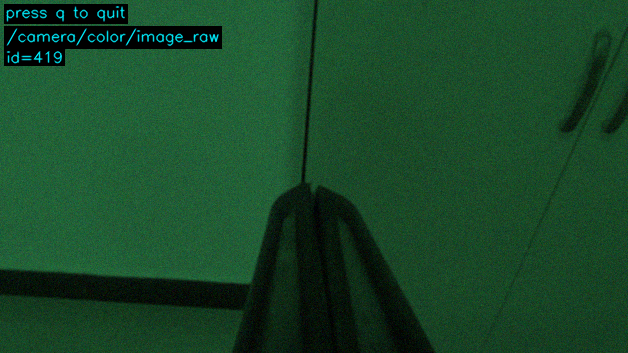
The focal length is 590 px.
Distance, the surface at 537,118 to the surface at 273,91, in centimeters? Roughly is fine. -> about 38 centimetres
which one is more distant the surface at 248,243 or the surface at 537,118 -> the surface at 248,243
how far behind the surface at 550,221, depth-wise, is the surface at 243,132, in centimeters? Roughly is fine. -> about 25 centimetres
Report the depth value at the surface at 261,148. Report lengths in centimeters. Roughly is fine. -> about 85 centimetres
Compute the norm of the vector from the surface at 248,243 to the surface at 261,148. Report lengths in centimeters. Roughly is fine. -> about 18 centimetres
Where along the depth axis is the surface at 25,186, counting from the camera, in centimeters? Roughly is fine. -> about 88 centimetres
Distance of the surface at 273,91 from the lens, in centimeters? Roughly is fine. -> about 80 centimetres
